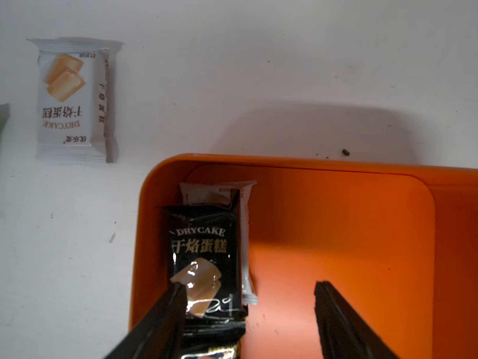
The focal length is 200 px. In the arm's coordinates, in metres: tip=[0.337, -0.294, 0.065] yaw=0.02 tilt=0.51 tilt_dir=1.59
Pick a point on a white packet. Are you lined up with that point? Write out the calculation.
White packet: pixel (74, 64)
Spot straight below the gripper: (251, 253)
Error right in the image ≈ -0.126 m
Error up in the image ≈ 0.128 m
Image right, in the arm's axes = (cos(yaw), sin(yaw)) = (cos(0.02), sin(0.02)) = (1.000, 0.020)
Image up, in the arm's axes = (-sin(yaw), cos(yaw)) = (-0.020, 1.000)
Move = error right · image right + error up · image up = -0.126 · (1.000, 0.020) + 0.128 · (-0.020, 1.000) = (-0.129, 0.125) m
New position = tip + move = (0.337, -0.294) + (-0.129, 0.125) = (0.208, -0.169) m
Distance to move = √((-0.129)² + 0.125²) = 0.180 m
Lined up (within 0.02 m)? 0.180 ≥ 0.02, so no
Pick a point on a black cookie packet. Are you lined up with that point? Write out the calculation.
Black cookie packet: pixel (203, 226)
Spot straight below the gripper: (251, 253)
Error right in the image ≈ -0.028 m
Error up in the image ≈ 0.025 m
Image right, in the arm's axes = (cos(yaw), sin(yaw)) = (cos(0.02), sin(0.02)) = (1.000, 0.020)
Image up, in the arm's axes = (-sin(yaw), cos(yaw)) = (-0.020, 1.000)
Move = error right · image right + error up · image up = -0.028 · (1.000, 0.020) + 0.025 · (-0.020, 1.000) = (-0.029, 0.024) m
New position = tip + move = (0.337, -0.294) + (-0.029, 0.024) = (0.308, -0.270) m
Distance to move = √((-0.029)² + 0.024²) = 0.038 m
Lined up (within 0.02 m)? 0.038 ≥ 0.02, so no
